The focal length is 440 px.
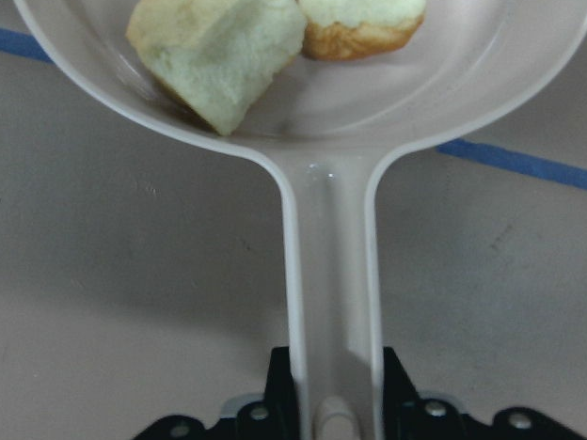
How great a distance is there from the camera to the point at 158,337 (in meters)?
0.22

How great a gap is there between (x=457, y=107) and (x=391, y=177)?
55mm

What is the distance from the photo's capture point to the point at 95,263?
209 millimetres

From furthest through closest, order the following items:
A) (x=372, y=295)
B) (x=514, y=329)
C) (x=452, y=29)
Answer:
(x=514, y=329)
(x=452, y=29)
(x=372, y=295)

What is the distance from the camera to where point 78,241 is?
0.21 m

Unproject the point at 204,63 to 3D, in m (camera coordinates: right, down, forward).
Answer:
(-0.033, -0.058, 0.162)

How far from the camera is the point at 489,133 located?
216 mm

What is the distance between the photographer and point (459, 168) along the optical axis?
217 mm

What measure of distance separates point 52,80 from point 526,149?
0.745 feet

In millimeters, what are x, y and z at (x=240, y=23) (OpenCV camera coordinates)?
(-20, -73, 163)

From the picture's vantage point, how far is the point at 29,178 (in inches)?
7.90

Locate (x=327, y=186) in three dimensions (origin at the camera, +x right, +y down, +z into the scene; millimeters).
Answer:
(11, -11, 144)

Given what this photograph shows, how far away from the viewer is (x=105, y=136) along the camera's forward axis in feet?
0.67

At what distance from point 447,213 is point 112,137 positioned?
0.17m

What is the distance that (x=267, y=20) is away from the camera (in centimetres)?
16.7

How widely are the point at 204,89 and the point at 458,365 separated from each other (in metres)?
0.19

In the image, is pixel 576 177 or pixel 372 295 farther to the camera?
pixel 576 177

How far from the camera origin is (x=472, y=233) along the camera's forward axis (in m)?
0.22

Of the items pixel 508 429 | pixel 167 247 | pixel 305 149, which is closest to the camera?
pixel 508 429

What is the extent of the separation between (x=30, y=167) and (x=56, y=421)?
125 mm

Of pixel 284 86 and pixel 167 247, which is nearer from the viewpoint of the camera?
pixel 284 86

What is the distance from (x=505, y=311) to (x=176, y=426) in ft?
0.62

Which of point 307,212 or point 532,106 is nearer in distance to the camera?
point 307,212
